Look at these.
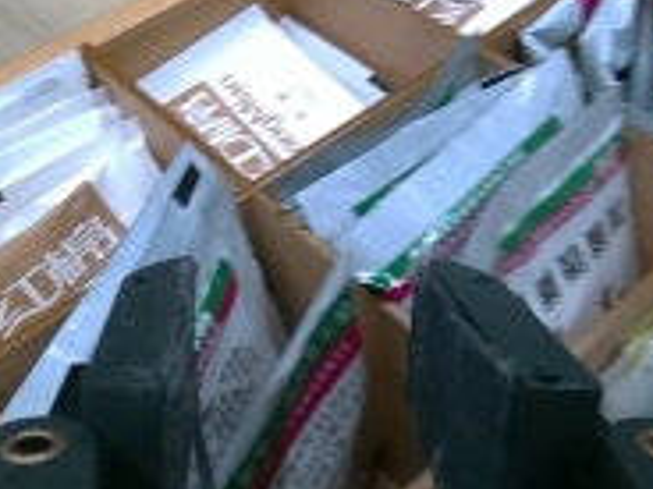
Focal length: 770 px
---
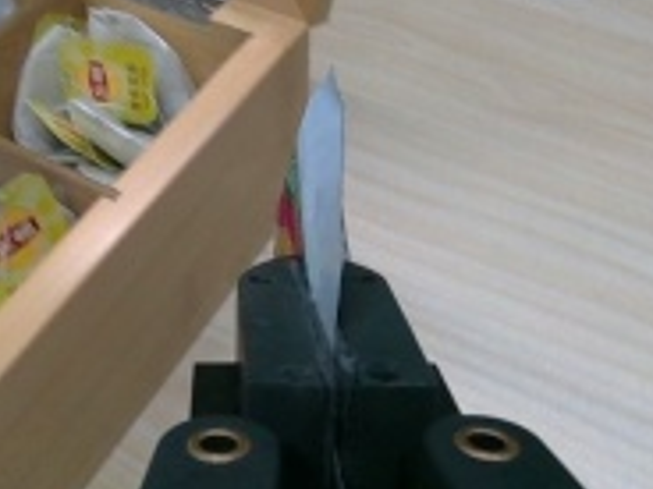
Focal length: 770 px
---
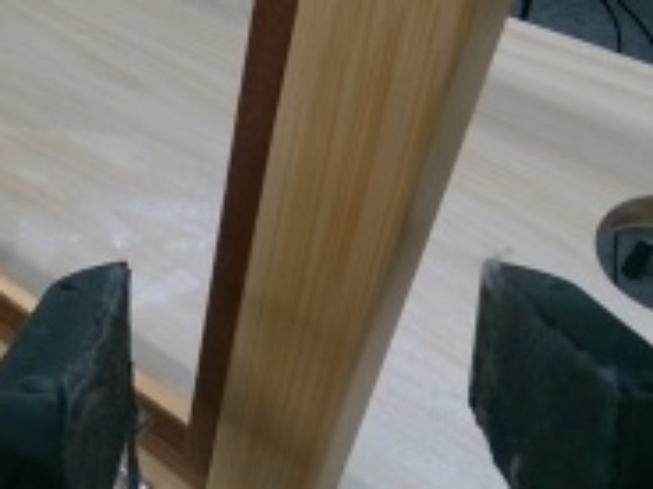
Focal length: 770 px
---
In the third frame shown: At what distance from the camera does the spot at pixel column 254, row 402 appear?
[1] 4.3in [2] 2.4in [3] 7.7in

1

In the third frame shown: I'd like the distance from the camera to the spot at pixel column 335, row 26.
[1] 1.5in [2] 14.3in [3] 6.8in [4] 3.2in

4

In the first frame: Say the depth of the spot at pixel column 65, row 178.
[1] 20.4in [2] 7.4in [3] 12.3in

2

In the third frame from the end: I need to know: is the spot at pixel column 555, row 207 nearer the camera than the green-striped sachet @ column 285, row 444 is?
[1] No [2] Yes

1

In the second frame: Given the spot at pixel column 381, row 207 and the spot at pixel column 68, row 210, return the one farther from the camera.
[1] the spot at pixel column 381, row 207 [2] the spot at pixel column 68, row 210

1

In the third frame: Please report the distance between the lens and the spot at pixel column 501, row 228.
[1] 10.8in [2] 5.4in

1

